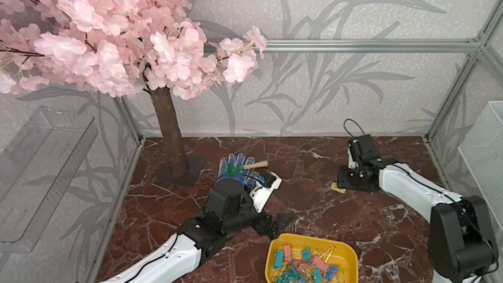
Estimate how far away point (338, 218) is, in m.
1.00
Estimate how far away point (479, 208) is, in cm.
52.1
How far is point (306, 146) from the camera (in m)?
1.21
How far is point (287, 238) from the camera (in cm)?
88.7
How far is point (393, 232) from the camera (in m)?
0.97
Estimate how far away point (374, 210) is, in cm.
101.9
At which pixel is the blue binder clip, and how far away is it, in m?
(333, 268), 0.878 m
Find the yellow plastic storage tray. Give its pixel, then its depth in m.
(344, 255), 0.902 m
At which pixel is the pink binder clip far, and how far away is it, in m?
(320, 263), 0.871 m
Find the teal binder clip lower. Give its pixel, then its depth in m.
(279, 258), 0.889 m
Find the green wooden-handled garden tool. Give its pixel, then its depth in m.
(232, 170), 1.119 m
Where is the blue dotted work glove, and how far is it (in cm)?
(233, 165), 113.7 cm
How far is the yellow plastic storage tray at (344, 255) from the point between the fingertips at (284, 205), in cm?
26.6
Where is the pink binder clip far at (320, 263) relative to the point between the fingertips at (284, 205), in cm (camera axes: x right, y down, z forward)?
10.4, 17.5, 8.2
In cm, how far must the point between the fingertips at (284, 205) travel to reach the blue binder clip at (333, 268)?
25.5
